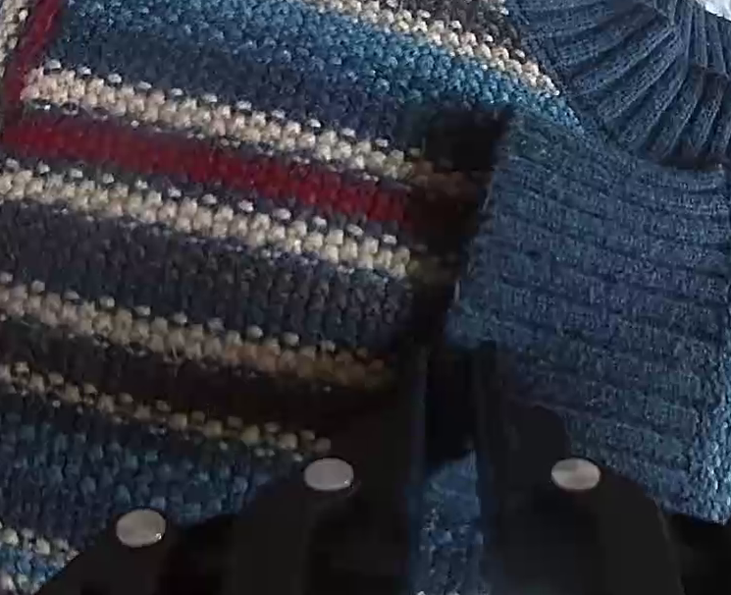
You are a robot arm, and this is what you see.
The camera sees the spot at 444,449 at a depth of 12.2 centimetres.
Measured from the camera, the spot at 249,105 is 12.5 centimetres away.
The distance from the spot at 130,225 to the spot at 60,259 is 1.7 centimetres.
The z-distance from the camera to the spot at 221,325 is 12.0 centimetres.
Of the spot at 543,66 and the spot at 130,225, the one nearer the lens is the spot at 130,225.
